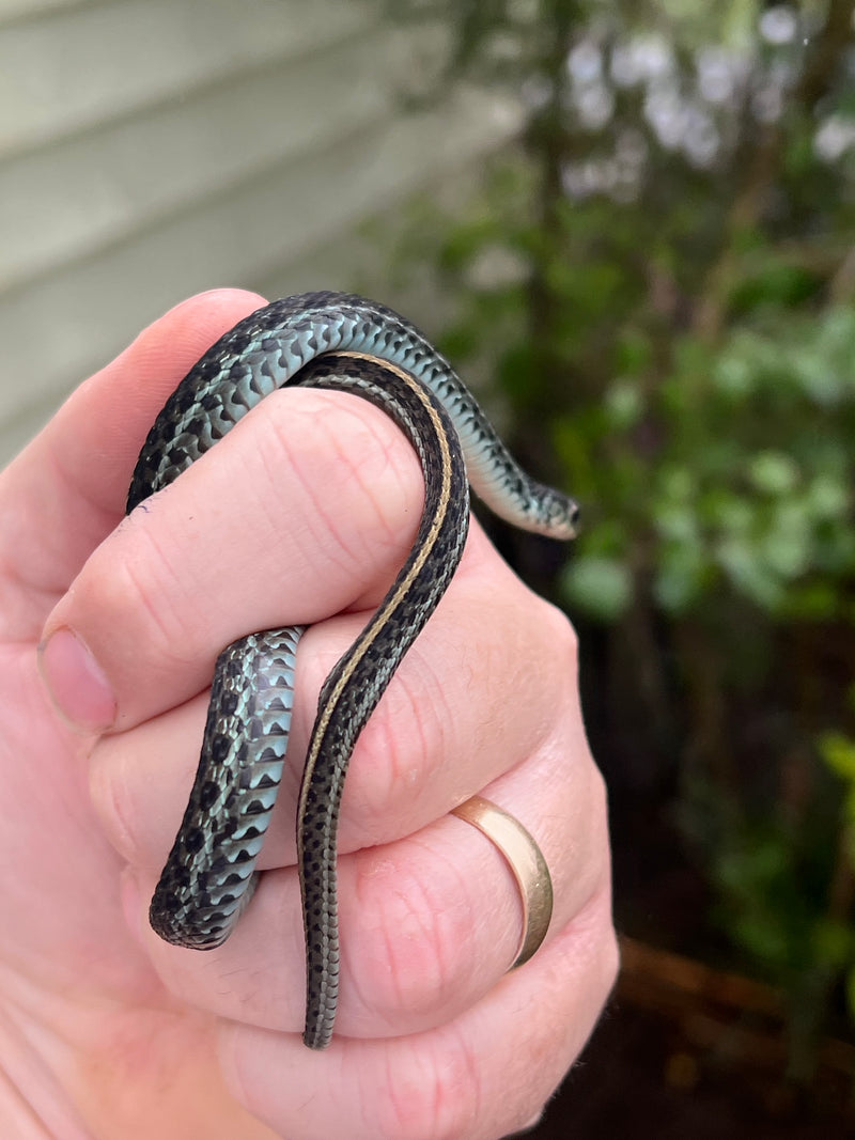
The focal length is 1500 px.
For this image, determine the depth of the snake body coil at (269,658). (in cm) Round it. 18 cm.
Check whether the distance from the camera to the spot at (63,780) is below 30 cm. Yes.
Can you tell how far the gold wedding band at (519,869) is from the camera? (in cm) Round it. 19 cm.
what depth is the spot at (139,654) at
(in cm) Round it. 18 cm.
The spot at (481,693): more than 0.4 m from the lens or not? No.
